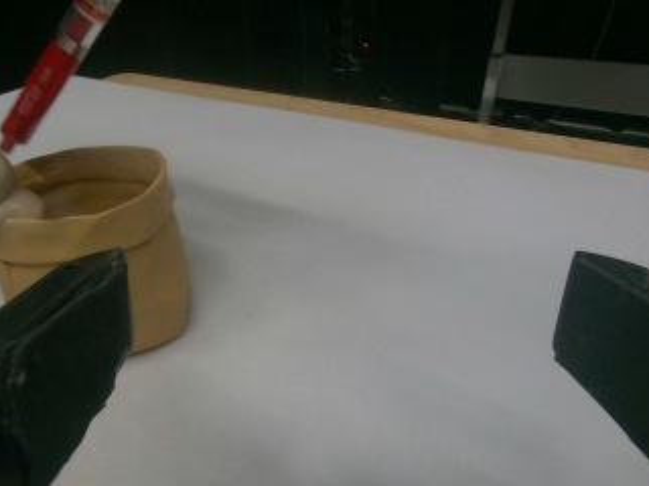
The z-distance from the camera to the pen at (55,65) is 16 cm.
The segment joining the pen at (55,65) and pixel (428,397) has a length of 20 cm.
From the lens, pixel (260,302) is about 23 cm away.
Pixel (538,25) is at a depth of 154 cm.
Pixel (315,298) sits 23 cm from the camera.
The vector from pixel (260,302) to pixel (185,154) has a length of 20 cm.
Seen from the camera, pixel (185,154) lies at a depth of 38 cm.
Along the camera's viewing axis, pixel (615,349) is 7 cm out.
